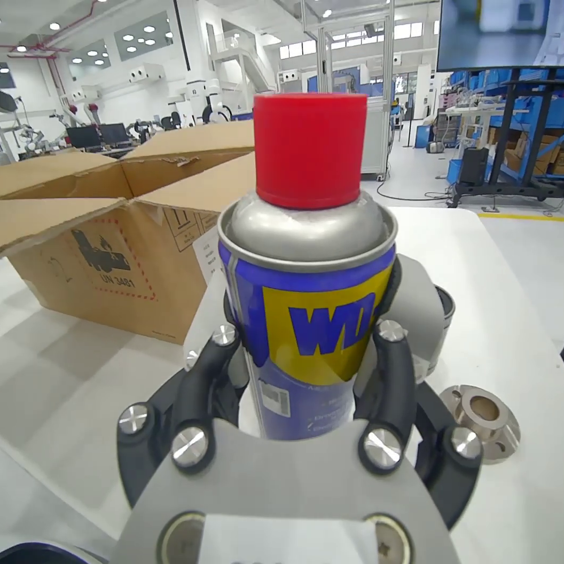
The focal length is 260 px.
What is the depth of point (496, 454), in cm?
15.5
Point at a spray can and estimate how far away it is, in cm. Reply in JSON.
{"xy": [307, 247], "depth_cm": 7.2}
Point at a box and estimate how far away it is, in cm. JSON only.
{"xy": [106, 247], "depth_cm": 22.6}
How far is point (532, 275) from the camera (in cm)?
130.6
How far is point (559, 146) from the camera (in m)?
2.113
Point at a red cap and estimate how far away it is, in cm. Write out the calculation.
Location: (307, 138)
Endpoints: (310, 93), (310, 209)
Apparent size = 209 − 93 = 116 px
True size ≈ 2.9 cm
Depth = focal length × true size / apparent size = 260 × 2.9 / 116 = 6.5 cm
